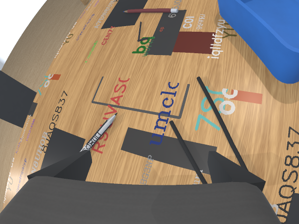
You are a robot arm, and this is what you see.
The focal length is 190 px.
alignment offset from the tool axis to the hex key (centimeters) = left by 2.9 / up by 9.9
the bin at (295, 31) z-depth (centimeters) = 20.3
axial distance tip to the hex key (centimeters) = 21.2
the pen at (99, 133) forward distance from tips along the gripper's axis (centimeters) = 11.1
jaw alignment to the bin (centimeters) = right by 19.6 / up by 11.3
